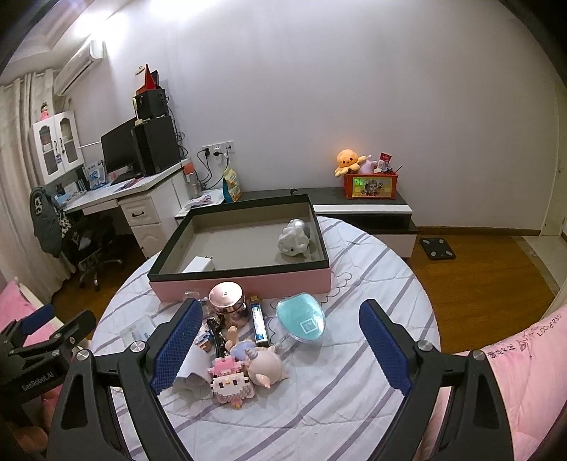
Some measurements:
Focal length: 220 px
range delta point (228, 100) minus point (365, 85) (cm): 17.6
range delta point (279, 256) minus point (247, 391) (cm): 19.9
range delta point (303, 123) minus point (244, 274) (cm): 95.0
point (284, 170) depth (cm): 143.7
